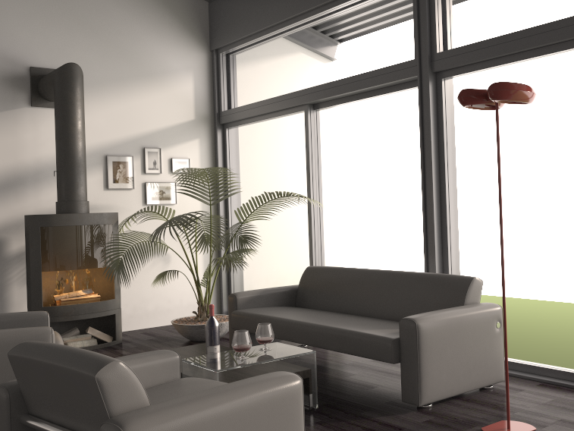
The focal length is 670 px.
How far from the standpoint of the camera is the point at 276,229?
8263 mm

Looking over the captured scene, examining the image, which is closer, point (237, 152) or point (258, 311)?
point (258, 311)

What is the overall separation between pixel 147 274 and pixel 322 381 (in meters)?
3.15

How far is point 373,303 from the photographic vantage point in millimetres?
4995

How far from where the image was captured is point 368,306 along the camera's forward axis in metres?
5.03

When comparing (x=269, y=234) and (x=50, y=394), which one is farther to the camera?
(x=269, y=234)

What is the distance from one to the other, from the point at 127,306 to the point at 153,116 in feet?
6.74

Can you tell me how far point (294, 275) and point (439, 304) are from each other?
4025mm

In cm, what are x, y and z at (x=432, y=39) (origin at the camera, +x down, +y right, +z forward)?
(-135, 112, 512)

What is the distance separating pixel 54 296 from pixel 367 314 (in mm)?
2912

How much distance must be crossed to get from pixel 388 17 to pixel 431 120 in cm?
325

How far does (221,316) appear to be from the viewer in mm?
6629

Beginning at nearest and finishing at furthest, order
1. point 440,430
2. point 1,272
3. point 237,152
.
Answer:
1. point 440,430
2. point 1,272
3. point 237,152

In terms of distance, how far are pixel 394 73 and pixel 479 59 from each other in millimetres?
847

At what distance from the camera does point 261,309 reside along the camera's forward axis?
5316 mm

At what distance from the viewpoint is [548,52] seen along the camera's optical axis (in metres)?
4.38

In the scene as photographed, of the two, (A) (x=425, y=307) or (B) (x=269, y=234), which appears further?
(B) (x=269, y=234)

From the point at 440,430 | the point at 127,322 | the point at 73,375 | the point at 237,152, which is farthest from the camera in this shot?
the point at 237,152

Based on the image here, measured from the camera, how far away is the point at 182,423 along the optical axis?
2.23 m

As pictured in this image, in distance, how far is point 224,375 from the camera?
391 centimetres

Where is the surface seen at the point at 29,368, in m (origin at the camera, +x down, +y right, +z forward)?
(0.56, -0.95, 2.52)

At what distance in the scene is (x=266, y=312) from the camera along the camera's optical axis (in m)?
5.17

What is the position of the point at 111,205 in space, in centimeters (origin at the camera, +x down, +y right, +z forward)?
(-11, -182, 702)
